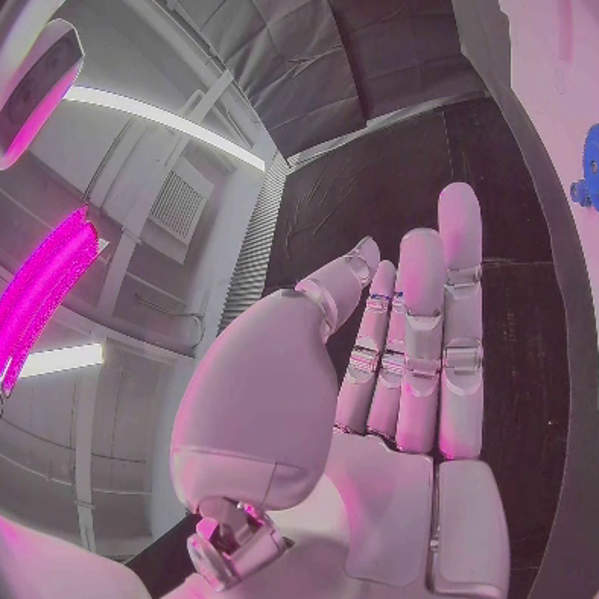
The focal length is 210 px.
<question>Find the distance between the point at <392, 172> and the camera.</question>
<answer>Looks like 0.90 m.</answer>
<question>Relative to the camera, is the point at <391, 192> nearer than the point at <157, 298>?</question>
<answer>yep</answer>
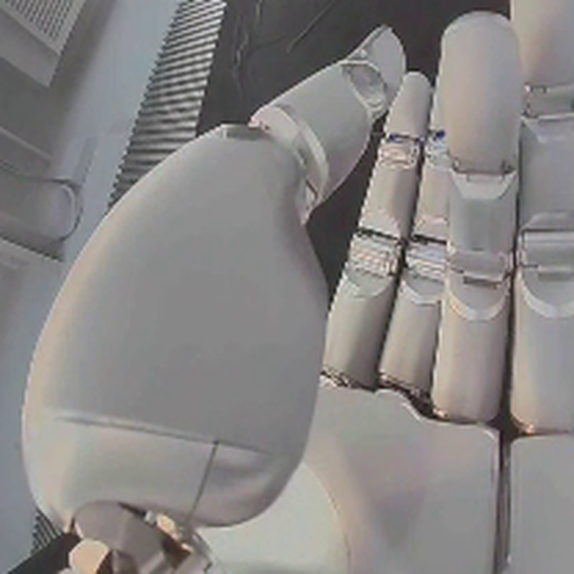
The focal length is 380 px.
<question>Find the distance between the point at <434, 9> and the camera.</question>
<answer>Looks like 0.76 m.</answer>
<question>Relative to the camera, is the point at <111, 84> nearer than the point at <180, 12>?</question>
<answer>nope</answer>
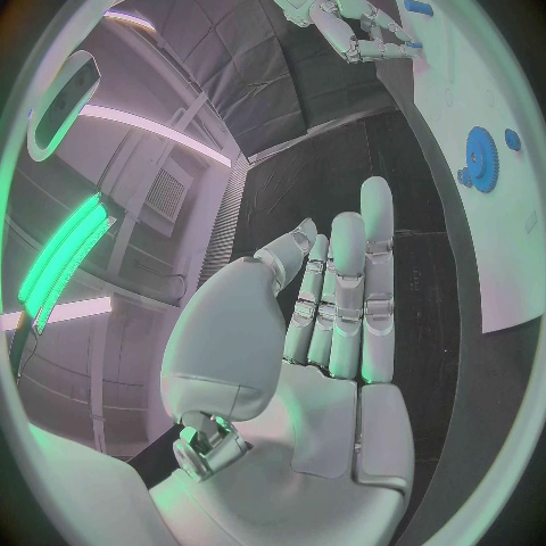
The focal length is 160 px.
<question>Find the distance between the point at <189, 229> and the camera.</question>
<answer>Looks like 1.99 m.</answer>
<question>Relative to the camera, is the point at <299, 198> nearer than the point at <184, 295>?</question>
<answer>yep</answer>
